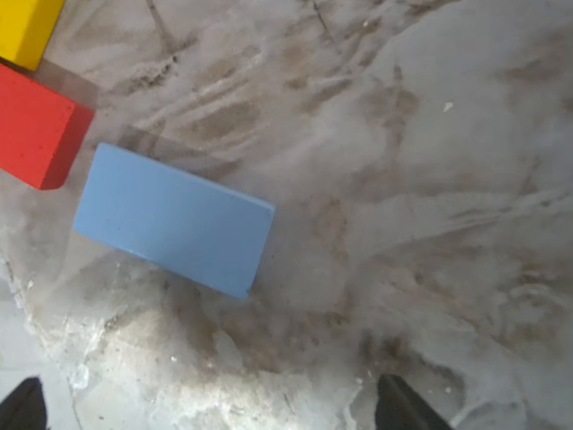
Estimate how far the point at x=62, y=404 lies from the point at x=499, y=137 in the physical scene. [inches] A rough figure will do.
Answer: approx. 7 in
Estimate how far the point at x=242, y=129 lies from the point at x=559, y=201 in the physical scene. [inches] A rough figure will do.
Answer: approx. 4 in
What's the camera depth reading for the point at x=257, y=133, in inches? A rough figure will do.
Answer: approx. 5 in
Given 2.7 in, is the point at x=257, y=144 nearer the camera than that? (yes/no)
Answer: no
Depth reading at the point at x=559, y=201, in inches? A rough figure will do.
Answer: approx. 6 in
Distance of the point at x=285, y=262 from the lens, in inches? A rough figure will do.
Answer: approx. 6 in
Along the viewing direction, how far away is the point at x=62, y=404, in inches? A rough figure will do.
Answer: approx. 6 in
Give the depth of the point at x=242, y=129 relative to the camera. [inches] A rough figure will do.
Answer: approx. 5 in
